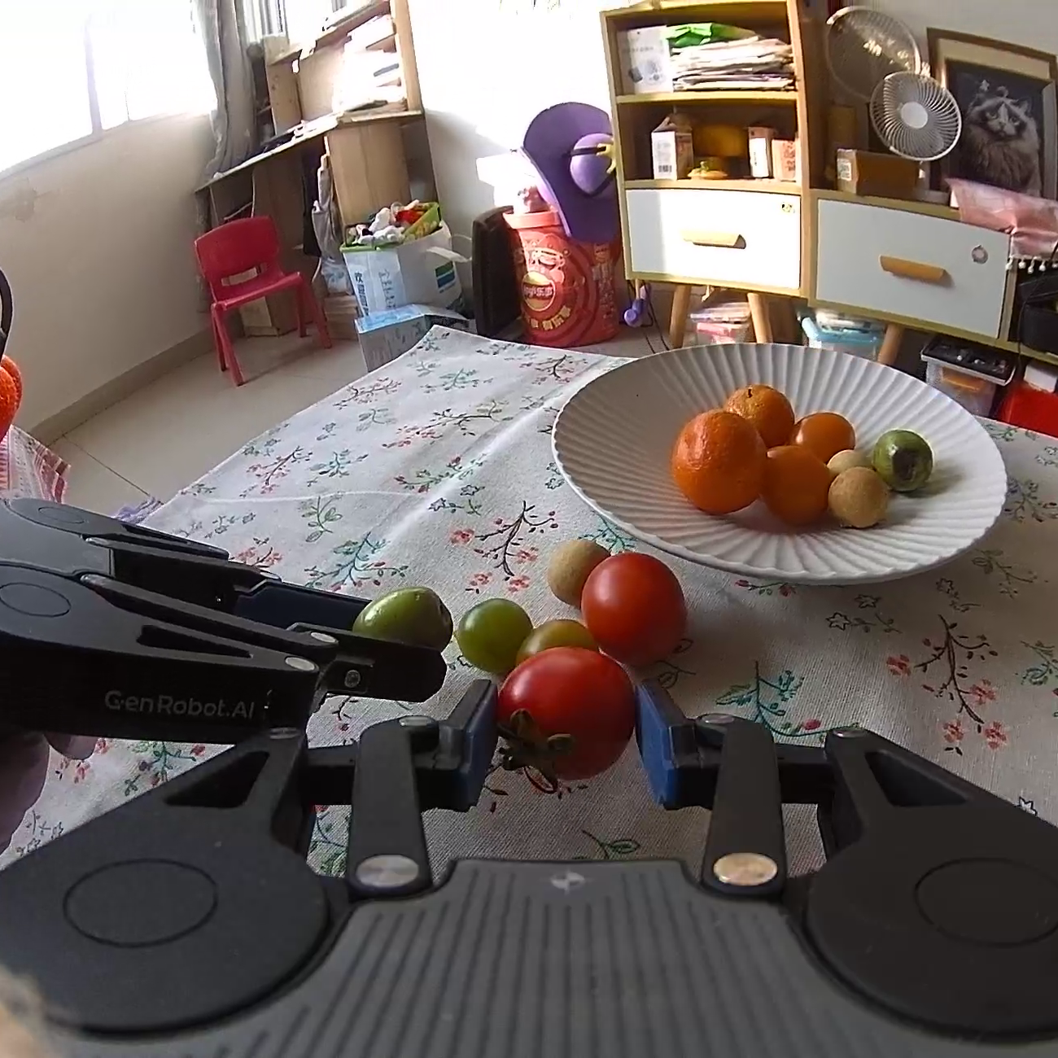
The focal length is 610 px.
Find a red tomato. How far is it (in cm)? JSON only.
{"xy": [565, 708], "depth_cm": 13.1}
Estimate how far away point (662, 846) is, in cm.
15.5
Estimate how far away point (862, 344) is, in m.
1.01
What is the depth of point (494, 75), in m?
1.25
